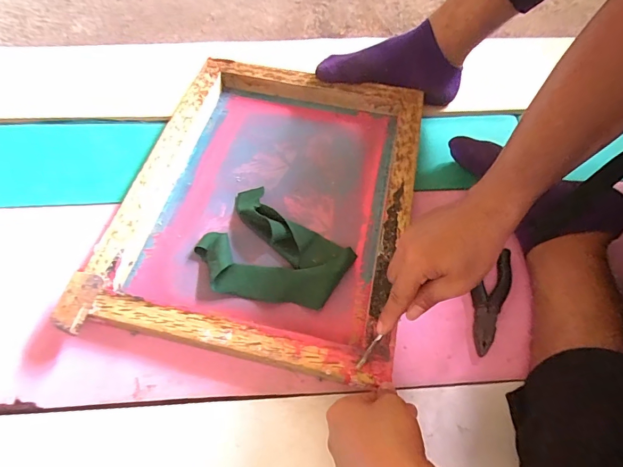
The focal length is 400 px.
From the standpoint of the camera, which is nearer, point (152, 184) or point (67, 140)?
point (152, 184)

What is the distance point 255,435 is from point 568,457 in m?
0.295

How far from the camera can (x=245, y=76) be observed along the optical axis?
25.69 inches

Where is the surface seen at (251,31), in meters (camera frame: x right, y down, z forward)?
(-0.117, -0.392, 0.771)

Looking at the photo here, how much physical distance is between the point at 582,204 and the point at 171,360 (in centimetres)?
51.9

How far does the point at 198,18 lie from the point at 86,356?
2.185 ft

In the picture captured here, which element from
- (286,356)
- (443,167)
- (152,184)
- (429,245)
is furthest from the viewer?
(443,167)

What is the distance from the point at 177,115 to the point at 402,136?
33.8 cm

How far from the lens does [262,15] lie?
0.811m

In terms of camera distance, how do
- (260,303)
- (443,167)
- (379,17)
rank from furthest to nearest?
(379,17) → (443,167) → (260,303)

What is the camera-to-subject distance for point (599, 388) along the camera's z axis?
0.374 m

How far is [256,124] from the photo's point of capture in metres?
0.643

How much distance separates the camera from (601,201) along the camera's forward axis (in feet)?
1.546

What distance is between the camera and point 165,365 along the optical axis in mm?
447

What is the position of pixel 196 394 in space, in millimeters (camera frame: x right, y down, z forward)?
(-126, 176, 434)

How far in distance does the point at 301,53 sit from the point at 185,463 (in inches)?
27.49

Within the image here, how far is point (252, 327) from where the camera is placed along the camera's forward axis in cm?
44.3

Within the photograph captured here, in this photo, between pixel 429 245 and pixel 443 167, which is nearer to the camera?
pixel 429 245

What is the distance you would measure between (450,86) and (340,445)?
0.549m

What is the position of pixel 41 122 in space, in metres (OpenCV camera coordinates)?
(-0.419, -0.173, 0.616)

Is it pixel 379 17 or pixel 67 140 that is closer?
pixel 67 140

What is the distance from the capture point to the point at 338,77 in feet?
2.078

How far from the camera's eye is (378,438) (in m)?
0.301
